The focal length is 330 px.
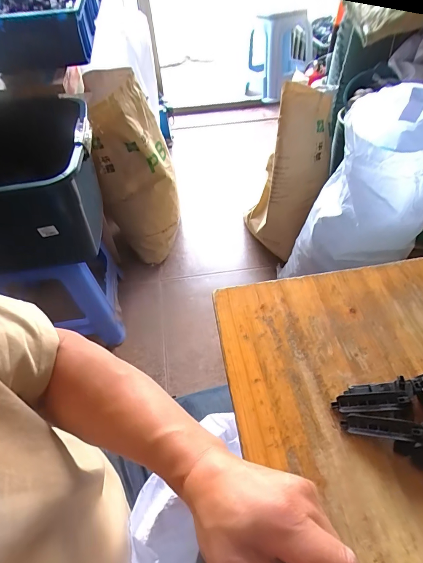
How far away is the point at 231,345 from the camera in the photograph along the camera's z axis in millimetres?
409

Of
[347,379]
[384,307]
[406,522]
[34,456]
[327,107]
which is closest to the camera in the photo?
[34,456]

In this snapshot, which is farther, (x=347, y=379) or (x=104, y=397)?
(x=347, y=379)

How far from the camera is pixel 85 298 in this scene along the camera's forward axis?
1100 millimetres

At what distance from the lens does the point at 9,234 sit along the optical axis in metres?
0.868

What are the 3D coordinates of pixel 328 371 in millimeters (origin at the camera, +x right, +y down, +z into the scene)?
(134, 103, 383)

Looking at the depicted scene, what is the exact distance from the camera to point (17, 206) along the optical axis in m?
0.779

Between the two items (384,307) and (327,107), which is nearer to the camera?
(384,307)

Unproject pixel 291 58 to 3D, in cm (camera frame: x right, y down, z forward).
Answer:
(47.7, -133.3, 199.8)

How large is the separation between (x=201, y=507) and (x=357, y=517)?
0.169 m

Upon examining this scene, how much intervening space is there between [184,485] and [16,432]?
13.6cm

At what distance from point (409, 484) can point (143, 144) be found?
47.86 inches

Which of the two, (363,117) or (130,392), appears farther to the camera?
(363,117)

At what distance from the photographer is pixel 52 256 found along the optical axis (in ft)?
3.086

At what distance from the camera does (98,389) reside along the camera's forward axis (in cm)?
30.7

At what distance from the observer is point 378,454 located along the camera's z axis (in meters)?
0.332

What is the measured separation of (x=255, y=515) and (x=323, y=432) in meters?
0.169

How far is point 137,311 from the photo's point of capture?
1.431m

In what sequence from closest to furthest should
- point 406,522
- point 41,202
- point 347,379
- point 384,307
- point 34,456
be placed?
point 34,456
point 406,522
point 347,379
point 384,307
point 41,202

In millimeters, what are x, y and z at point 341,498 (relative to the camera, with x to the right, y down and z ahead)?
(120, 201, 310)

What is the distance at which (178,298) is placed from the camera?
56.71 inches

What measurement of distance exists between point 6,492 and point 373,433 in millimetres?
315

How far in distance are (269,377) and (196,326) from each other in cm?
92.7
